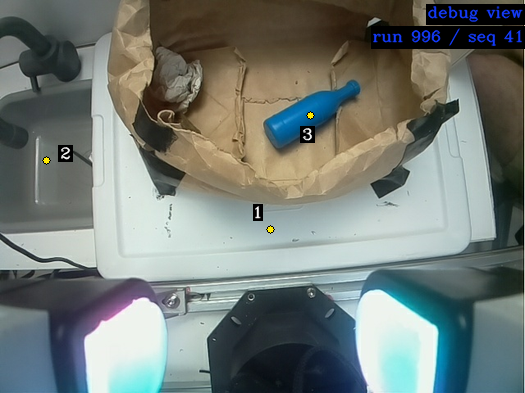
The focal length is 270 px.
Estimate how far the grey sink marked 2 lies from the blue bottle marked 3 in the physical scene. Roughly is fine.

It comes to 31 centimeters.

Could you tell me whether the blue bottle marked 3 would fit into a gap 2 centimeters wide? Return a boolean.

False

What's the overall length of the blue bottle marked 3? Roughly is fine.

11 centimeters, roughly.

